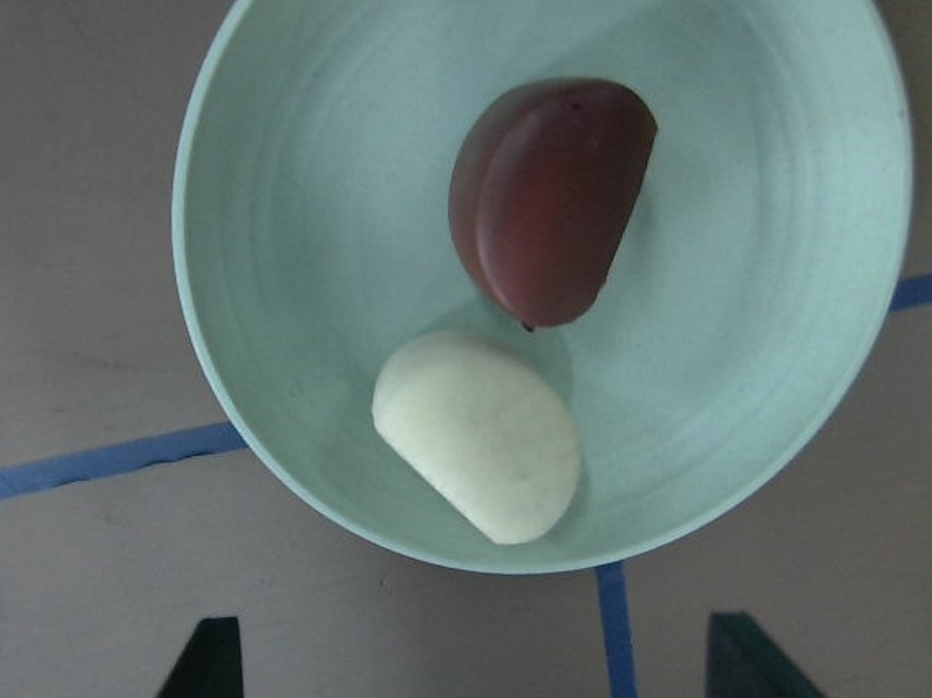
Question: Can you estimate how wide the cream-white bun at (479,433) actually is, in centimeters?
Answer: About 4.2 cm.

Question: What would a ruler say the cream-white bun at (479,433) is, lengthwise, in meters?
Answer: About 0.064 m.

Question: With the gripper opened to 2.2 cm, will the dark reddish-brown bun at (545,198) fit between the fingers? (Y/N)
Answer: N.

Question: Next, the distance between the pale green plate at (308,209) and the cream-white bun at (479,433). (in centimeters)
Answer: About 7.8 cm.

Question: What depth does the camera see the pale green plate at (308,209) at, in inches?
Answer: About 8.4 in.

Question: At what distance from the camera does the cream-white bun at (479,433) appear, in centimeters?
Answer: About 20.1 cm.

